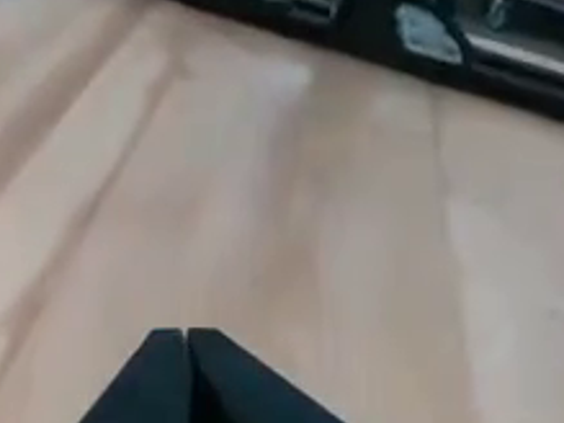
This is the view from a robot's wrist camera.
What depth does the camera see the point at column 428, row 184 at? Reply in plain English.
Answer: Looks like 55.6 centimeters.
What depth does the camera see the point at column 477, row 125 at? Reply in plain English.
Answer: Looks like 67.6 centimeters.
What depth does the camera see the point at column 451, row 305 at? Reply in plain English.
Answer: Looks like 44.2 centimeters.
What depth does the camera see the point at column 539, row 272 at? Reply in plain English.
Answer: Looks like 50.5 centimeters.
What depth does the camera see the point at column 91, row 266 at? Reply in plain English.
Answer: Looks like 36.5 centimeters.
